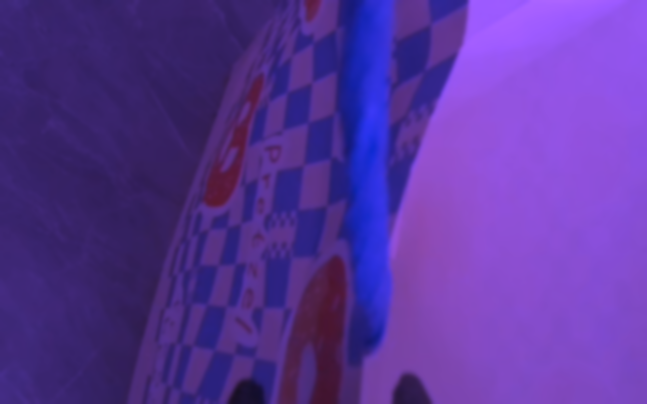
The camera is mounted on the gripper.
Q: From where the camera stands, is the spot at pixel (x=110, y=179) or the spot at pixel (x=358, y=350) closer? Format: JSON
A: {"estimate": "spot at pixel (x=358, y=350)"}
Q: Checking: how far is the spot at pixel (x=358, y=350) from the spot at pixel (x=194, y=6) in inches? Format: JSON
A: {"estimate_in": 13.5}
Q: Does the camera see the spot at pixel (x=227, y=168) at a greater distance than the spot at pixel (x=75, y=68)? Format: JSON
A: {"estimate": false}
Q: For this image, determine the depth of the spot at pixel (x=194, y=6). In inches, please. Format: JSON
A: {"estimate_in": 14.8}
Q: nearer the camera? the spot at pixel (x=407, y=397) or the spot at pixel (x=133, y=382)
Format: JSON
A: {"estimate": "spot at pixel (x=407, y=397)"}
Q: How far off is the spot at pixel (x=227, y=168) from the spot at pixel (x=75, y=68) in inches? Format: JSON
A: {"estimate_in": 8.0}
